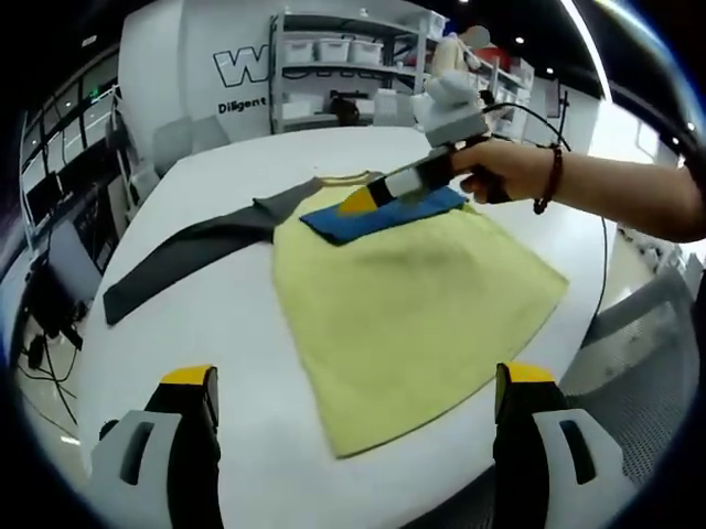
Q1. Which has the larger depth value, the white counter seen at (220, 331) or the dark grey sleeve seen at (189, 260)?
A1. the dark grey sleeve

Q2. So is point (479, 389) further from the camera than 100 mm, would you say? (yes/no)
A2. yes

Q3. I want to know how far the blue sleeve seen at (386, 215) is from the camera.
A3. 341 mm

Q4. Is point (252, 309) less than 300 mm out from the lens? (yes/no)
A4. yes

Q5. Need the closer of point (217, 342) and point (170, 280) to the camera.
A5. point (217, 342)

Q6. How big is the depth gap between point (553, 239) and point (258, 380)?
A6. 184 mm

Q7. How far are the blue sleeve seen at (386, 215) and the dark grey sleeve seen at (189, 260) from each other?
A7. 291 mm

